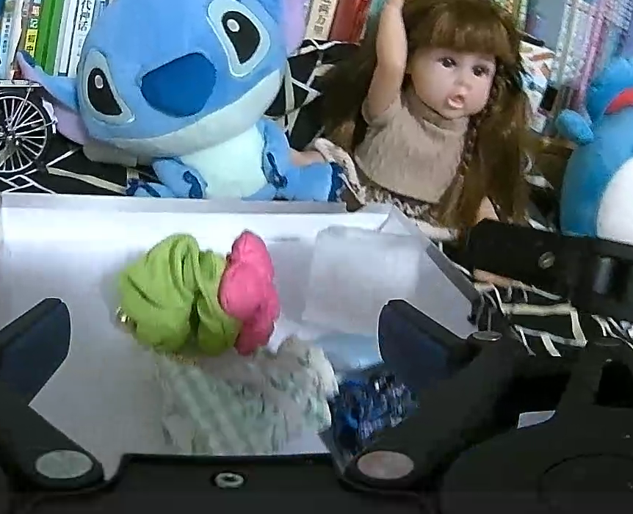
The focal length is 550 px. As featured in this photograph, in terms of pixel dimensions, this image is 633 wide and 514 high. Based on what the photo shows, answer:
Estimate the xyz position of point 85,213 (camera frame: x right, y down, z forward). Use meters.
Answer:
(-0.144, -0.025, 0.321)

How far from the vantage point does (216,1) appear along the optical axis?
12.60 inches

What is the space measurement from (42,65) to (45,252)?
0.605 feet

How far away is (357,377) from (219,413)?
0.103 metres

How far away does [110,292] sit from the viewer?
0.987ft

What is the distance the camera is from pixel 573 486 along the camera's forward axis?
0.056 metres

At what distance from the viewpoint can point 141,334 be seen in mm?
269

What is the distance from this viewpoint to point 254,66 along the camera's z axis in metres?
0.342

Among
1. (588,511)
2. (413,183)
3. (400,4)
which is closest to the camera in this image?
(588,511)

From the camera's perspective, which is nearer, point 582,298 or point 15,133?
point 582,298

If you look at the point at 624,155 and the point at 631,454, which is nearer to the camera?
the point at 631,454

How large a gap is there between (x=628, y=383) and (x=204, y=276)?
196 millimetres

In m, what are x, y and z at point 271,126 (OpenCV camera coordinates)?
(-0.033, -0.097, 0.399)

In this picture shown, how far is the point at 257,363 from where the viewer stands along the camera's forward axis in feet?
0.764

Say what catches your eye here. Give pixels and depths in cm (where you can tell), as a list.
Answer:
- pink scrunchie (250, 291): 25.5 cm
- green scrunchie (169, 302): 25.4 cm
- pale green cloth (239, 402): 20.3 cm
- translucent white soft block (360, 280)
- long-haired doll (441, 122): 43.4 cm
- white box (56, 269): 29.9 cm

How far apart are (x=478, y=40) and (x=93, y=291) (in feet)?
1.067

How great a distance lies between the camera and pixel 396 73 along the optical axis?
410mm

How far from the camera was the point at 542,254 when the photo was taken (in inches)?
6.54
